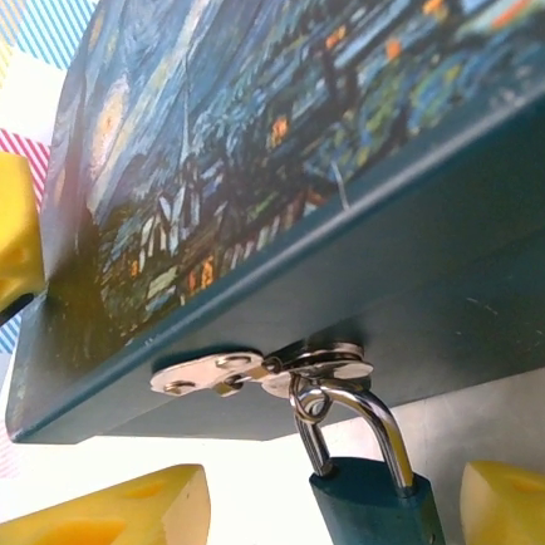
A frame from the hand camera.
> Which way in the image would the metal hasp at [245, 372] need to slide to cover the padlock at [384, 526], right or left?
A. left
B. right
B
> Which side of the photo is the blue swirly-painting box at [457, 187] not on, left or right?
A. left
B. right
A
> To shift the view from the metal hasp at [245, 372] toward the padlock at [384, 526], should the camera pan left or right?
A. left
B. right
B
